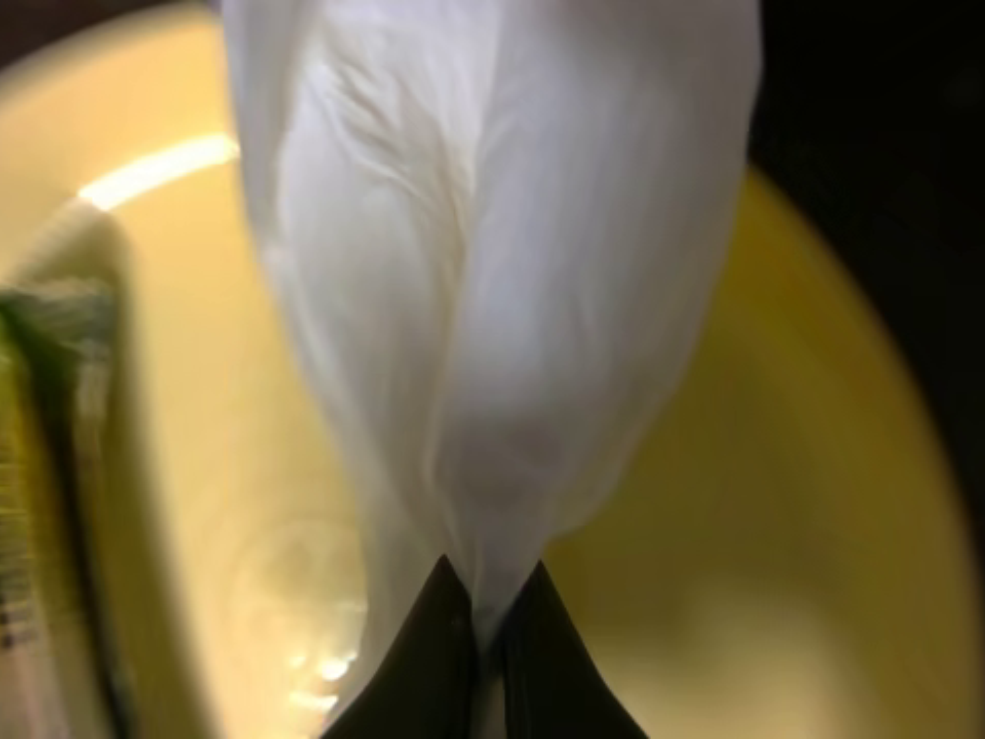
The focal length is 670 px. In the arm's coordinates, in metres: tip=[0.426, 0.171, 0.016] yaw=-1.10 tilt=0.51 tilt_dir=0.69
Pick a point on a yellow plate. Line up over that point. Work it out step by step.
Yellow plate: at (766, 573)
Going straight down, the gripper lands at: (489, 587)
Offset right in the image ≈ 0.044 m
Offset up in the image ≈ 0.003 m
Image right, in the arm's axes = (cos(yaw), sin(yaw)) = (cos(-1.10), sin(-1.10)) = (0.454, -0.891)
Image up, in the arm's axes = (-sin(yaw), cos(yaw)) = (0.891, 0.454)
Move = offset right × image right + offset up × image up = 0.044 × (0.454, -0.891) + 0.003 × (0.891, 0.454) = (0.023, -0.038) m
New position = tip + move = (0.426, 0.171) + (0.023, -0.038) = (0.449, 0.133) m
Distance to move = √(0.023² + (-0.038)²) = 0.044 m
Lined up before the move (within 0.02 m)? 0.044 ≥ 0.02, so no
